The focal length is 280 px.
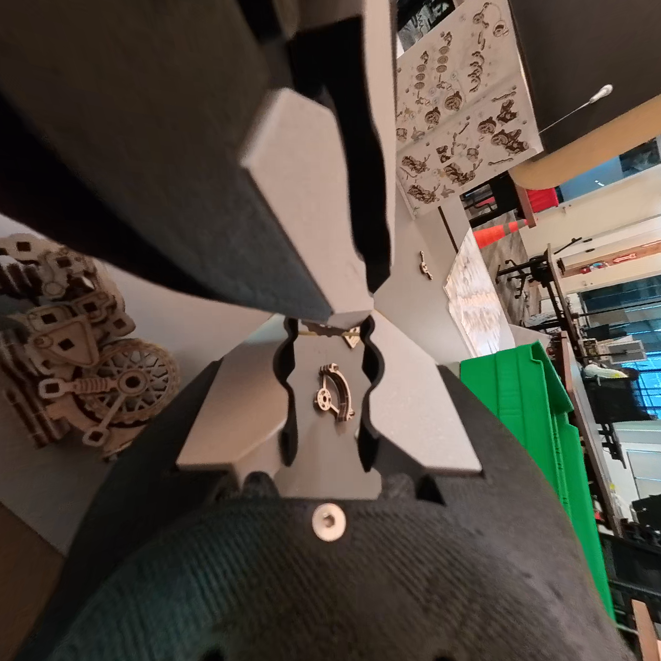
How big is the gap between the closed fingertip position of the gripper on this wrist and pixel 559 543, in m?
0.122

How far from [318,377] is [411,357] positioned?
124 mm

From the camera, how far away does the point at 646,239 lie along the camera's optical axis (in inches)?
194.34

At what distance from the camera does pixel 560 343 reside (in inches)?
85.45

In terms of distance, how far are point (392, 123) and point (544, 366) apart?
0.437 meters

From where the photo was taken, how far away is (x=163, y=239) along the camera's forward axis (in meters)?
0.031

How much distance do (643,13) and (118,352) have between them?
0.568 metres

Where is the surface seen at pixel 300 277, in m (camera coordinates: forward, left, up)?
(0.047, 0.005, 0.009)

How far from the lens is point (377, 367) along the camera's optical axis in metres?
0.100

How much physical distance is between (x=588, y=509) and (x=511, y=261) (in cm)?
551.1

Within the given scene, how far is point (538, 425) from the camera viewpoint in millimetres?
301

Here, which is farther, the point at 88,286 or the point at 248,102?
the point at 88,286

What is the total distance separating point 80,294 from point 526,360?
1.384ft

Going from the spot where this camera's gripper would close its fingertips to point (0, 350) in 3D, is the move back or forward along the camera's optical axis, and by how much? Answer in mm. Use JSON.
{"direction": "back", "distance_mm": 62}

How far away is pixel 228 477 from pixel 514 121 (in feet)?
1.506

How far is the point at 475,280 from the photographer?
573mm

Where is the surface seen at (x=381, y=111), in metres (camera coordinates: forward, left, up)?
(0.067, -0.012, 0.053)

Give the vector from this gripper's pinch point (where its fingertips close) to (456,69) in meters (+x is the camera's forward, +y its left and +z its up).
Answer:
(0.164, -0.144, 0.284)

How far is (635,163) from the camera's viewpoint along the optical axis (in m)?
4.806

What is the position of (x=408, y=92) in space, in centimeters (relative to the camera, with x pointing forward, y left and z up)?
(33.5, -9.4, 28.8)

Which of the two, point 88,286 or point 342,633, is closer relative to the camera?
point 342,633

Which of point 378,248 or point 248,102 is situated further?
point 378,248

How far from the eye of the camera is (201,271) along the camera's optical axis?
0.036m

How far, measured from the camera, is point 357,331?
0.248 metres

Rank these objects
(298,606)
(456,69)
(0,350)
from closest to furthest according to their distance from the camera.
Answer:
(298,606)
(0,350)
(456,69)

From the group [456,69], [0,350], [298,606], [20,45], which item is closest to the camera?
[20,45]

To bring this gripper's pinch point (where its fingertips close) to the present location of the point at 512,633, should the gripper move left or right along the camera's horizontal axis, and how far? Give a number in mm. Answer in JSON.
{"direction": "right", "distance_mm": 25}
